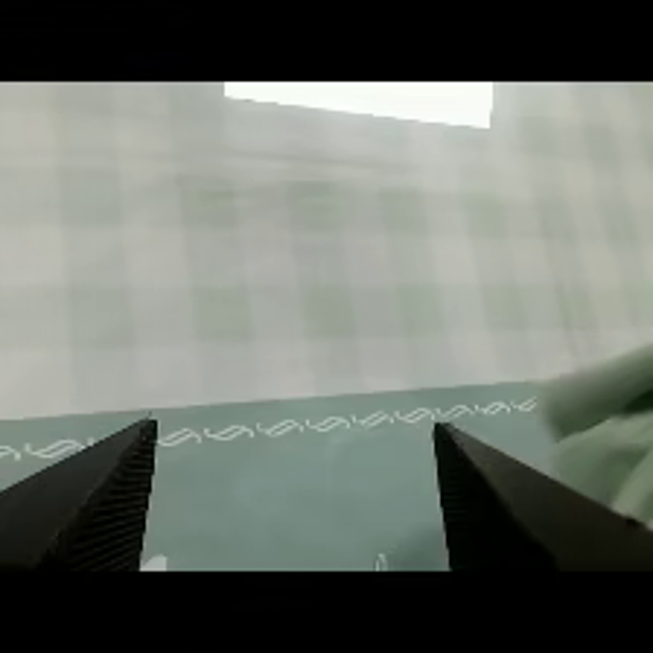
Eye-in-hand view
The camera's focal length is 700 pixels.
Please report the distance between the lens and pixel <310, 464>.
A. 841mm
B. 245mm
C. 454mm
C.

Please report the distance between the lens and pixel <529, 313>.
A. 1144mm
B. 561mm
B.

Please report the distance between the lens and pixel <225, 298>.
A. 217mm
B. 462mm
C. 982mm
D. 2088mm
B.

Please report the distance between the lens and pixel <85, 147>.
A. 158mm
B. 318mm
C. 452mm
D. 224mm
C.

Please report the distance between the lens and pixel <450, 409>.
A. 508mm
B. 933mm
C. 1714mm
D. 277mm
A.

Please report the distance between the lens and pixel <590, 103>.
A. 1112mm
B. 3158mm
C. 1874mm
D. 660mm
D.

